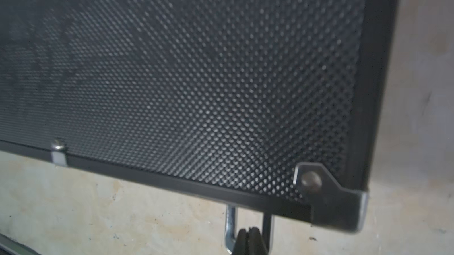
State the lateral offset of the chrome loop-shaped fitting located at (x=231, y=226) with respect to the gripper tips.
1.2cm to the left
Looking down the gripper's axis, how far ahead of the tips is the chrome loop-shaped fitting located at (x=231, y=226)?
0.6cm
